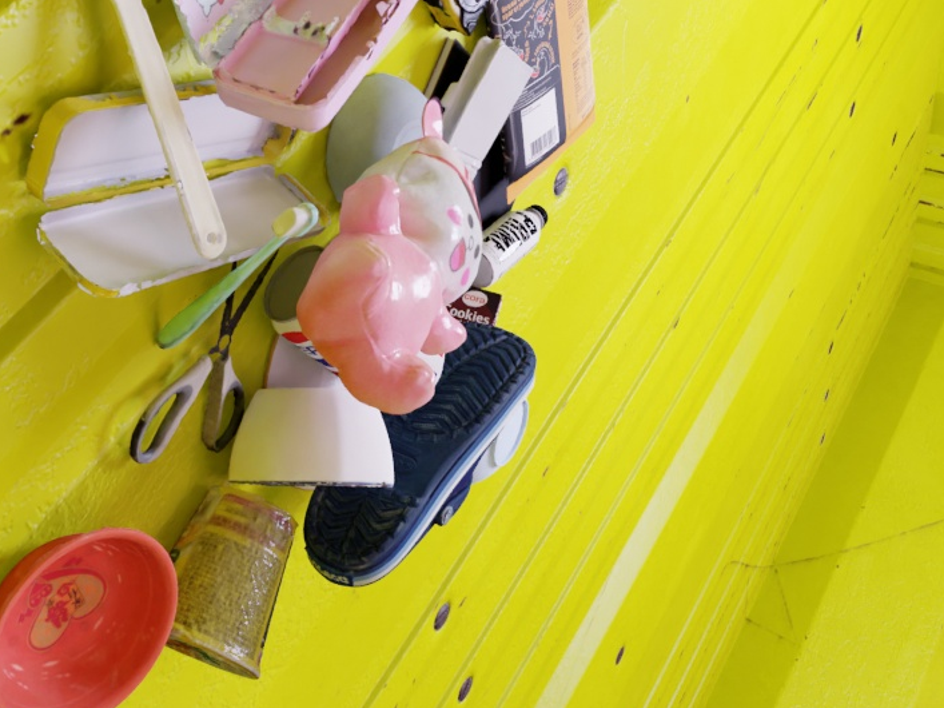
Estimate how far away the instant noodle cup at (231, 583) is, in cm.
84.0
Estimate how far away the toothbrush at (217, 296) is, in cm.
71.7
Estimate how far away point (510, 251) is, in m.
1.08
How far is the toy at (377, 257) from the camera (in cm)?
80.9
